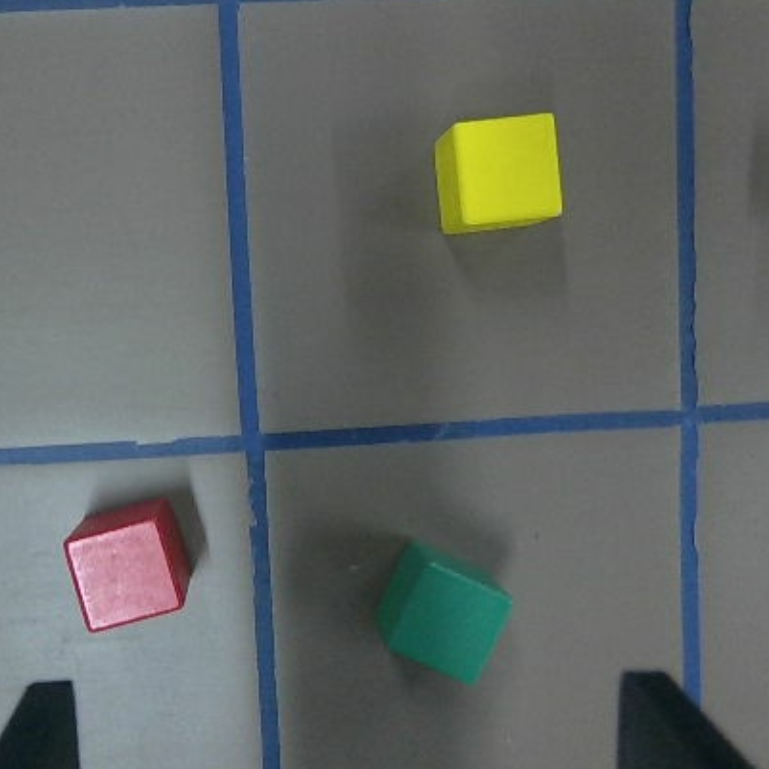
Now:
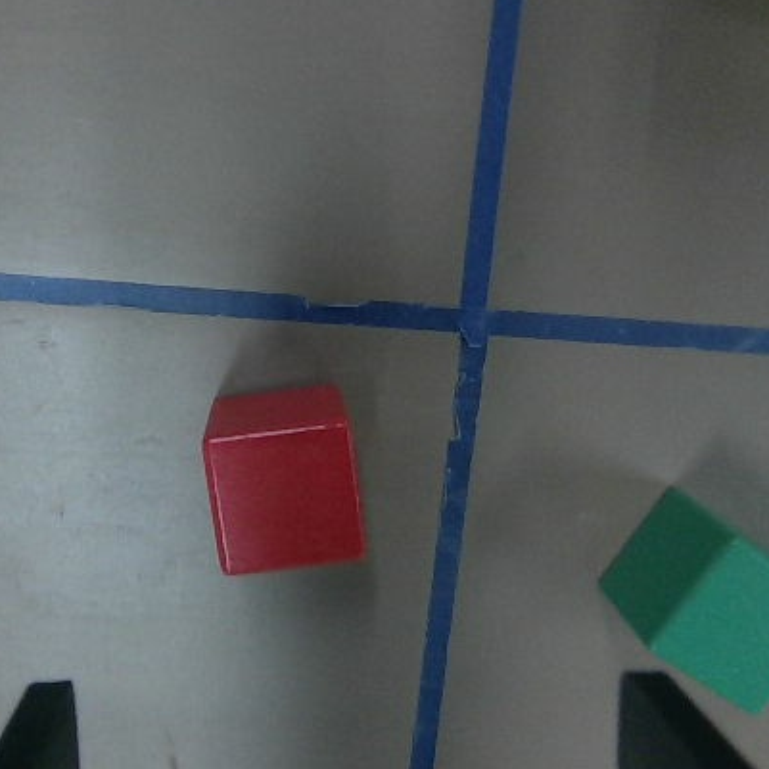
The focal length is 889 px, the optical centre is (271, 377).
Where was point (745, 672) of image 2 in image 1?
[456, 659]
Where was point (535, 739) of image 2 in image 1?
[353, 740]
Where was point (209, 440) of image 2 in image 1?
[68, 544]
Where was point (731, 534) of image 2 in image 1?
[431, 560]
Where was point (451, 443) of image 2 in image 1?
[251, 528]
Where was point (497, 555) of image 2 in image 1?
[299, 604]
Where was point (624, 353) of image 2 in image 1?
[358, 451]
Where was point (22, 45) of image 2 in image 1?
out of view
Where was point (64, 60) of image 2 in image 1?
out of view
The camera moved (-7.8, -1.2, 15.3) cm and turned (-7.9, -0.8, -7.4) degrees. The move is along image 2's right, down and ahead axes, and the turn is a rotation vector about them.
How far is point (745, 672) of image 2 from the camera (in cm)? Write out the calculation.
Same point in image 1: (456, 659)
Lens distortion: small
Corrected for the turn = (456, 659) rotated by (7.9, 0.8, 7.4) degrees = (433, 551)
Shift in x = 433 - 745 = -312 px
Pixels from centre = 433 - 271 = 162 px
Depth = (focal length · move right - pixels from centre · move ahead) / shift = (889 · (-7.8) - 162 · 15.3) / (-312) = (-6934.2 - 2478.6) / (-312) = -9412.8 / (-312) = 30.2 cm
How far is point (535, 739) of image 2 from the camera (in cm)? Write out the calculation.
Same point in image 1: (353, 740)
Lens distortion: small
Corrected for the turn = (353, 740) rotated by (7.9, 0.8, 7.4) degrees = (324, 612)
Shift in x = 324 - 535 = -211 px
Pixels from centre = 324 - 271 = 53 px
Depth = (focal length · move right - pixels from centre · move ahead) / shift = (889 · (-7.8) - 53 · 15.3) / (-211) = (-6934.2 - 810.9) / (-211) = -7745.1 / (-211) = 36.7 cm
